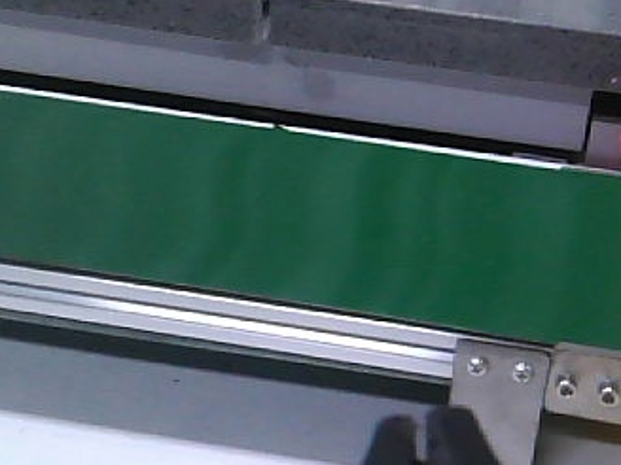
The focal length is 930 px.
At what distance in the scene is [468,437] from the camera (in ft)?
0.338

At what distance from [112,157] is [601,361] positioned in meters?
0.239

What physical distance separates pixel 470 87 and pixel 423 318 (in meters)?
0.327

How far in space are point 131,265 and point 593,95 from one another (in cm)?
36.8

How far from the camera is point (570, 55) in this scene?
0.578 metres

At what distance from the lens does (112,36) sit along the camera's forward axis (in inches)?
26.39

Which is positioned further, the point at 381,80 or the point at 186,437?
the point at 381,80

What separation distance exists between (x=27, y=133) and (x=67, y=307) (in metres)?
0.134

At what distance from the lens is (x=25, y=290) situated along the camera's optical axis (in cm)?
35.7

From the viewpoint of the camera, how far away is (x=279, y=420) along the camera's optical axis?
38.7 centimetres

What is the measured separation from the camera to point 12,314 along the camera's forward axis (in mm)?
366

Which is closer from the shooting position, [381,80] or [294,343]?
[294,343]

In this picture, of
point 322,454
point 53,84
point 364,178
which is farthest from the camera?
point 53,84

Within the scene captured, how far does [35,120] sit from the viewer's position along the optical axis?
471 mm

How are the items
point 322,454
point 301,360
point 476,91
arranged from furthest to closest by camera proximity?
point 476,91
point 322,454
point 301,360

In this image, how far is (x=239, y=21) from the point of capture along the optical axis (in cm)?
62.8

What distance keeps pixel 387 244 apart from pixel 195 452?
0.360 ft

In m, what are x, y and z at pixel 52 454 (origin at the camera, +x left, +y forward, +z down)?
(0.097, 0.369, 0.084)

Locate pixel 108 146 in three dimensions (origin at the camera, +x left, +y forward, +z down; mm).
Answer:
(93, 448, -40)

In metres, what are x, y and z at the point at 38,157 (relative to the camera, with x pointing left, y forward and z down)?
(0.120, 0.433, -0.033)

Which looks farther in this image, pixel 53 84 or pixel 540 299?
pixel 53 84

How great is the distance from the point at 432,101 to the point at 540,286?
12.12 inches

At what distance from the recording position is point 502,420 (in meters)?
0.331
